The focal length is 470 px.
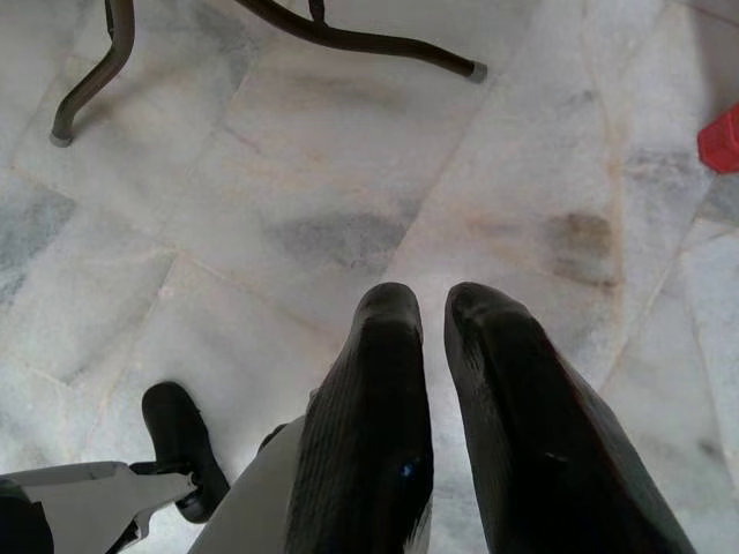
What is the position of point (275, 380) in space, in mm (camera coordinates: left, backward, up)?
(132, -649, -150)

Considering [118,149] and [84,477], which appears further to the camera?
[118,149]

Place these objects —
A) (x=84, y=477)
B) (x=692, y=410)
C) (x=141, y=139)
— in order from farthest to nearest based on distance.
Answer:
(x=141, y=139) > (x=692, y=410) > (x=84, y=477)

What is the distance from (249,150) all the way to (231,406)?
37.1 centimetres

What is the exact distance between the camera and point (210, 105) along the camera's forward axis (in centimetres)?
70.0

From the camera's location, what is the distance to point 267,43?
0.702m

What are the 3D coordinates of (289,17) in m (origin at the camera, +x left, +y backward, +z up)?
(0.089, -0.510, 0.280)

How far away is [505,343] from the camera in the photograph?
6.9 centimetres

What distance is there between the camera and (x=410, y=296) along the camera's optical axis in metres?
0.092

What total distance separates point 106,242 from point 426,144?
1.624ft

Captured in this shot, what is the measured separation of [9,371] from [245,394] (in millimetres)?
362

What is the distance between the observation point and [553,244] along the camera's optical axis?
64.5 centimetres

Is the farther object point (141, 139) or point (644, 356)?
point (141, 139)

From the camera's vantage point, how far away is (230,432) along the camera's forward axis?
2.128ft

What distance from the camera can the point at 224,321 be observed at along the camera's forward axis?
2.173 ft

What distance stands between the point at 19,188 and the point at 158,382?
381 mm

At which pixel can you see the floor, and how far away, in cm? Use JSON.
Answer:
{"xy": [346, 174], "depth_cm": 67.1}

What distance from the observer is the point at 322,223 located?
666 millimetres
